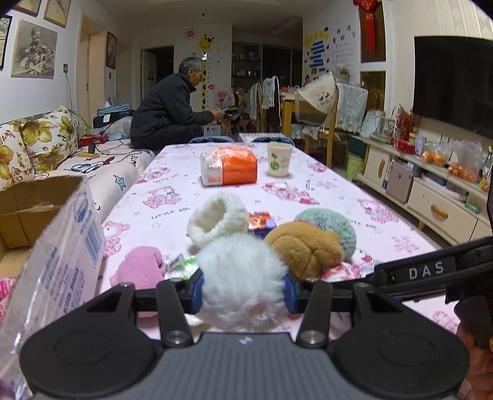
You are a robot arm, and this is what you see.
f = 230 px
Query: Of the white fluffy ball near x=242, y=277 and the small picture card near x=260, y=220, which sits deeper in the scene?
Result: the small picture card
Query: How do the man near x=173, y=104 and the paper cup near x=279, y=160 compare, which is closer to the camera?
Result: the paper cup
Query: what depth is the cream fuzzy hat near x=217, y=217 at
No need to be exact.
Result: 24 cm
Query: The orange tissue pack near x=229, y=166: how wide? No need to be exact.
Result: 11 cm
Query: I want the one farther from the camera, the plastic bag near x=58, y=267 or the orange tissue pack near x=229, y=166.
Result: the orange tissue pack
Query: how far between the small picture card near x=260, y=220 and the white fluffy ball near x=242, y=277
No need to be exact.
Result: 17 cm
